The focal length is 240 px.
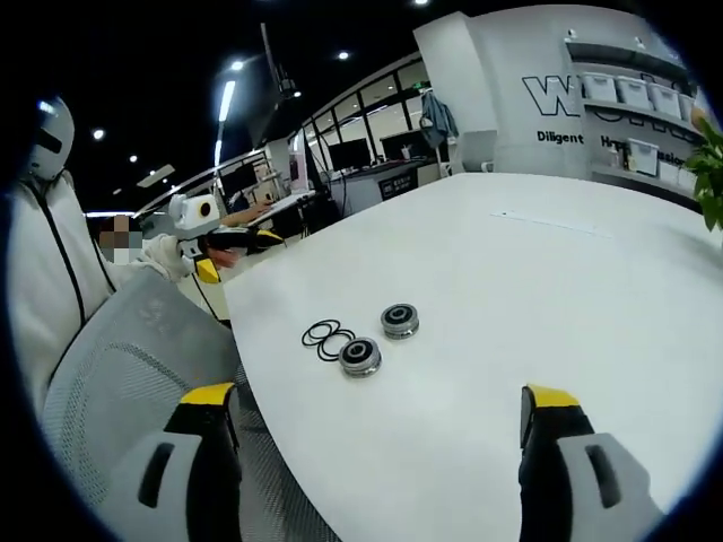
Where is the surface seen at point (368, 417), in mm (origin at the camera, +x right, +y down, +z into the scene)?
(-4, 118, 178)

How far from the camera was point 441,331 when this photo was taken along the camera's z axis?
0.803 feet

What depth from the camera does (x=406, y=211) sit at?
0.669 metres

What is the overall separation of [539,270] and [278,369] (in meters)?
0.368

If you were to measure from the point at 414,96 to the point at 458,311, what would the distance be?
3.990m

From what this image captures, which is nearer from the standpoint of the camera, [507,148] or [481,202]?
[481,202]

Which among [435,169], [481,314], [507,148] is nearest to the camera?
[481,314]

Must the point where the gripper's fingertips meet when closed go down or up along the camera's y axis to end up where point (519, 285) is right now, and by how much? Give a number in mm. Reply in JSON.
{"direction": "up", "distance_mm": 52}

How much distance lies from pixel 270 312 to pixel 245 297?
131 mm

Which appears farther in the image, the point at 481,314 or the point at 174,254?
the point at 174,254

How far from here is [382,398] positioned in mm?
193

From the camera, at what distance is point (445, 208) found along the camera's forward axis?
61.5 centimetres

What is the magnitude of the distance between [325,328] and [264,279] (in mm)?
292

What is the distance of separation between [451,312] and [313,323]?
18.3 cm

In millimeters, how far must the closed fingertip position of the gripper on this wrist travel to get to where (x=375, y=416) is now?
76

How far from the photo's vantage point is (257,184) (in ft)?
11.214

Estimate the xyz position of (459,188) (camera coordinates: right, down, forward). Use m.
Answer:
(0.318, -0.334, 0.807)

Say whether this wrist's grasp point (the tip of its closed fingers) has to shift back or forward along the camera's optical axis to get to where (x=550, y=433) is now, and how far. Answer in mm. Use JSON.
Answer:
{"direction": "back", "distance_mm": 75}

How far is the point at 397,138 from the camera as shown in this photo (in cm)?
309.8

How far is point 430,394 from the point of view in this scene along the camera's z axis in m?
0.183

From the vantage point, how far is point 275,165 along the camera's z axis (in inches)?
188.38

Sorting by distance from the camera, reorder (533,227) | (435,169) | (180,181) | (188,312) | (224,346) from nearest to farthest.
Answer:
(188,312)
(224,346)
(533,227)
(435,169)
(180,181)

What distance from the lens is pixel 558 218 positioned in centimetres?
39.9

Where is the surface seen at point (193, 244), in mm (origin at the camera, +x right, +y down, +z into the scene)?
(-275, -51, 288)

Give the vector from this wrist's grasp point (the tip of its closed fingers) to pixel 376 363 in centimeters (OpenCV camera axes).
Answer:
(-0.1, 2.1, 9.5)

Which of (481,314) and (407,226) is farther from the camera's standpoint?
(407,226)

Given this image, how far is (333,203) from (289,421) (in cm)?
275.5
